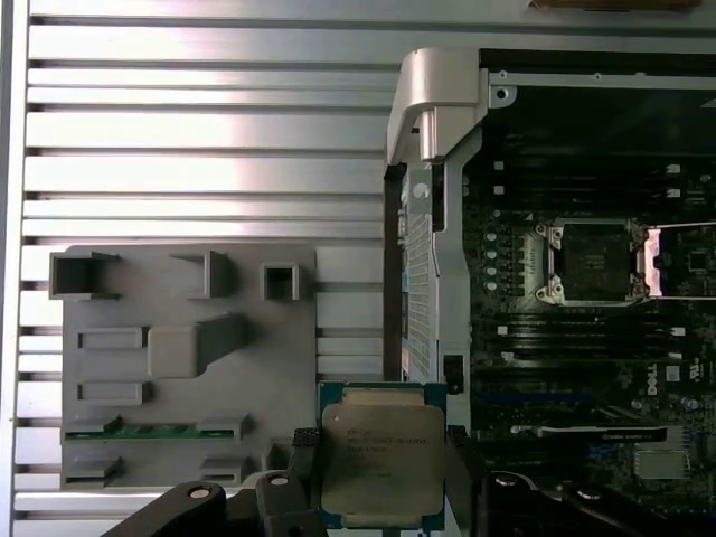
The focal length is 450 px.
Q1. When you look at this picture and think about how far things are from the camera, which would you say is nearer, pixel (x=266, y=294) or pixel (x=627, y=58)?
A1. The nearer one is pixel (x=627, y=58).

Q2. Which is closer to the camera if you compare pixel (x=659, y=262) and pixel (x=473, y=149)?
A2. Pixel (x=473, y=149), it seems.

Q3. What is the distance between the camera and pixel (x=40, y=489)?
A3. 15.0 in or so.

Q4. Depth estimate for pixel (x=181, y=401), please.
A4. Looks like 15.0 in.

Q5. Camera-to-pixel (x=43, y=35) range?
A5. The depth is 15.7 in.

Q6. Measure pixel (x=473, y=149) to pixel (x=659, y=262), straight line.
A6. Best guess: 9.5 in.

